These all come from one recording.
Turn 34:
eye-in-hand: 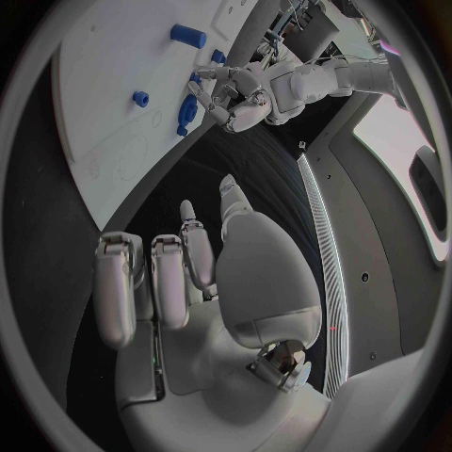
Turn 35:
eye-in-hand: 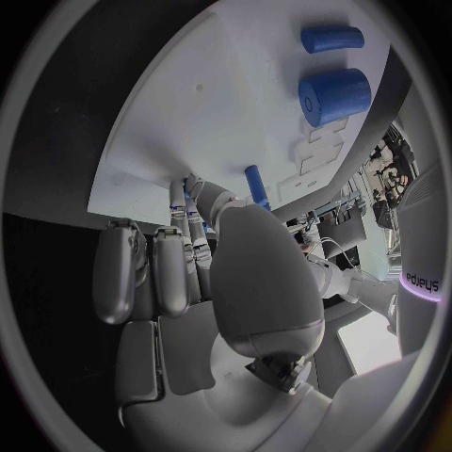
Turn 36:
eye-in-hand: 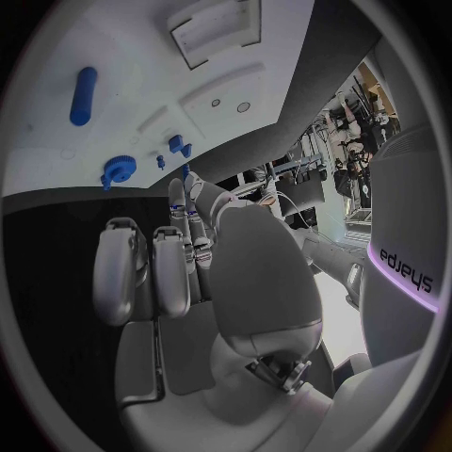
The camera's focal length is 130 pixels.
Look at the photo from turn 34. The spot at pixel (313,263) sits 116.8 centimetres from the camera.
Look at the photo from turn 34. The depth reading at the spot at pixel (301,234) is 124.3 centimetres.
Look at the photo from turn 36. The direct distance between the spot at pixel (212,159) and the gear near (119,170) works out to 26.7 centimetres.
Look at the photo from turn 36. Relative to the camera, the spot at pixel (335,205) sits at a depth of 205.4 centimetres.
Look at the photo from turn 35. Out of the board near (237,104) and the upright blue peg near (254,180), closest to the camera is the board.
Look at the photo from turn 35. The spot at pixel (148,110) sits 6.1 centimetres from the camera.
